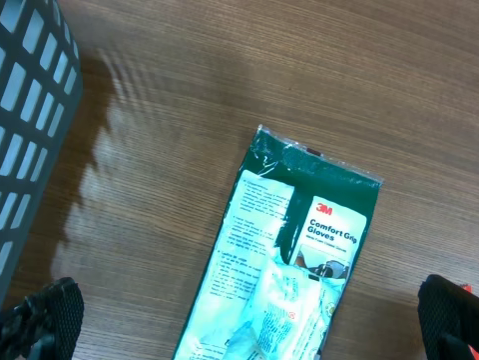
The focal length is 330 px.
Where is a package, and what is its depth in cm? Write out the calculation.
Position in the image: (297, 214)
Opposite edges: (216, 241), (345, 287)
Span in pixels = sqrt((345 - 216)**2 + (287 - 241)**2) = 137 px
Real span ~ 12.5 cm
Distance from the camera = focal length * real span / span in pixels = 330 * 12.5 / 137 = 30.1 cm
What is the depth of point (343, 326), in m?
0.309
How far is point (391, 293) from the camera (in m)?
0.319
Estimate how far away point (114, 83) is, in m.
0.308
